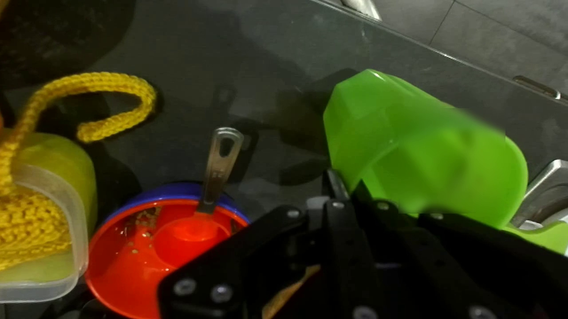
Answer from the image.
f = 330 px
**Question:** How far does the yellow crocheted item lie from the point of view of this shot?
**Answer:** 206 mm

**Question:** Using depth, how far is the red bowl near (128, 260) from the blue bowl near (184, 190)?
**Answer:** 107 mm

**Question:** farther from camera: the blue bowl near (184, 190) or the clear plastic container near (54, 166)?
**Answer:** The blue bowl

